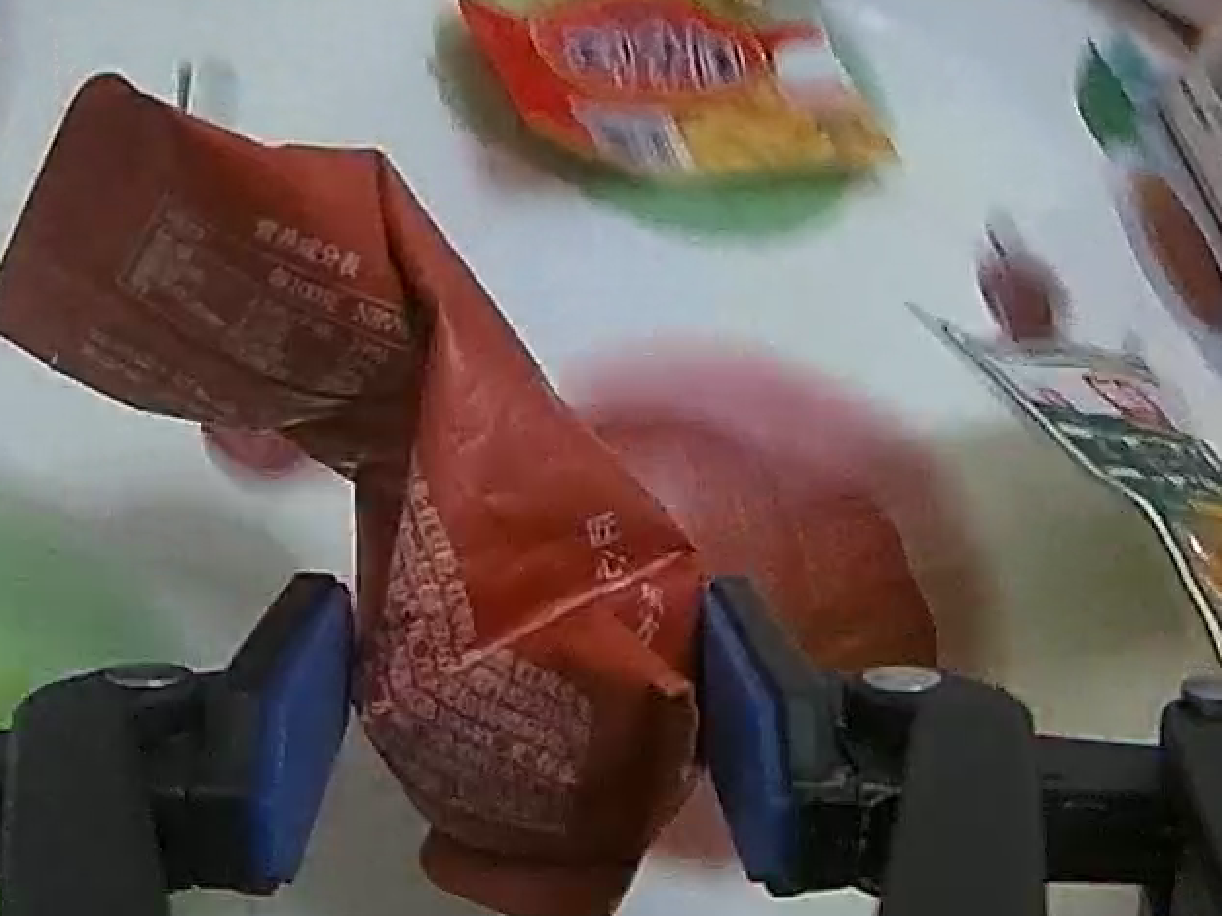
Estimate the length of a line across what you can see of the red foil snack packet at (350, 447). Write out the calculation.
Real span ≈ 9.4 cm
Endpoints: (74, 102), (658, 830)
Span in the image = √((658 - 74)² + (830 - 102)²) = 933 px
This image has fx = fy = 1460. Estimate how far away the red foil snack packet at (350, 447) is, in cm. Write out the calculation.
Depth = focal length · real span / span in the image = 1460 · 9.4 / 933 = 14.7 cm
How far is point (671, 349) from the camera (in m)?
0.259
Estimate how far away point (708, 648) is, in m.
0.135
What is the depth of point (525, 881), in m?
0.140
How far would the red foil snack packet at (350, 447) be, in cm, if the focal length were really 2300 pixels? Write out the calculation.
Depth = focal length · real span / span in the image = 2300 · 9.4 / 933 = 23.2 cm
